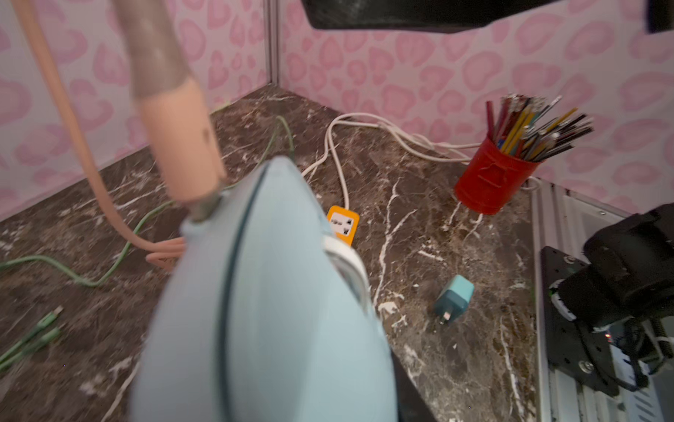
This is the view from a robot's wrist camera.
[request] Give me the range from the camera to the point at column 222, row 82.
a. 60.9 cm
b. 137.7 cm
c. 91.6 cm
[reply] a. 60.9 cm
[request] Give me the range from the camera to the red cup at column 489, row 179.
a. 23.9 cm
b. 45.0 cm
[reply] b. 45.0 cm
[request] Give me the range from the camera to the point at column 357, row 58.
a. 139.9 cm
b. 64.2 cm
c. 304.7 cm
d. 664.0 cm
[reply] b. 64.2 cm
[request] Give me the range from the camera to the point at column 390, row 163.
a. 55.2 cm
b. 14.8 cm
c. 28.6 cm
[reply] a. 55.2 cm
